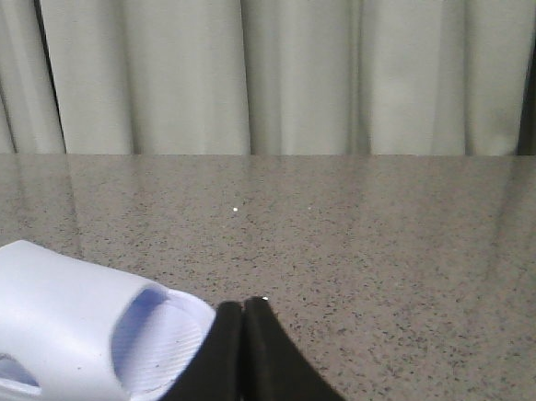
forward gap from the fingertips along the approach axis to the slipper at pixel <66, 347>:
67 mm.
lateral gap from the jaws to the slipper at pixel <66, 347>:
77 mm to the left.
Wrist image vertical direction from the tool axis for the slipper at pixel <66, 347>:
Down.
